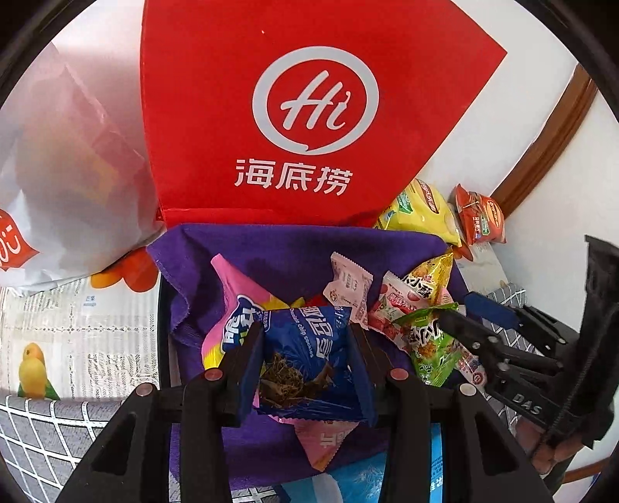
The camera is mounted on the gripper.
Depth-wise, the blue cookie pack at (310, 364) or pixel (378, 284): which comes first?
The blue cookie pack at (310, 364)

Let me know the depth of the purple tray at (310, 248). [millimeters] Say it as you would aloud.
Two hundred thirty-nine millimetres

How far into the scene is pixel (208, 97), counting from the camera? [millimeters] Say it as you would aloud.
One hundred five millimetres

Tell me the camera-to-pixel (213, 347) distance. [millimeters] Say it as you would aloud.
One hundred thirty-one millimetres

